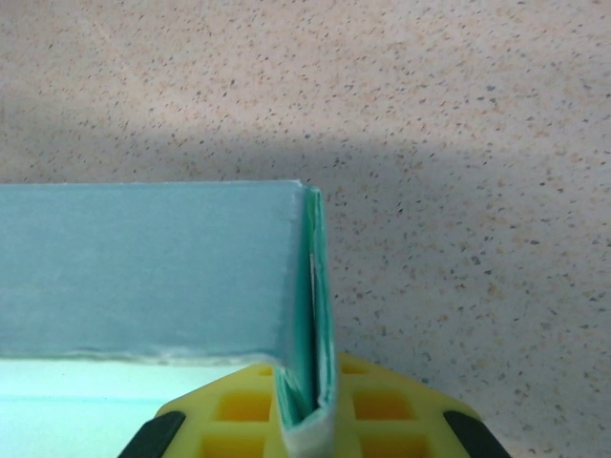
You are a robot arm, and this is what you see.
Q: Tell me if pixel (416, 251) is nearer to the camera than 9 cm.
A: no
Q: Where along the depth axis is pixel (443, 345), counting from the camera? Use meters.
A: 0.170 m
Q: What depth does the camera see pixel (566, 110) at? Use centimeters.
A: 19.9 cm
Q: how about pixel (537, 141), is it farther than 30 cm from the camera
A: no
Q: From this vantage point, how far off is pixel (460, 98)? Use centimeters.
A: 21.7 cm
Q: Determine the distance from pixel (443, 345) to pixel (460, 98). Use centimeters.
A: 14.1 cm
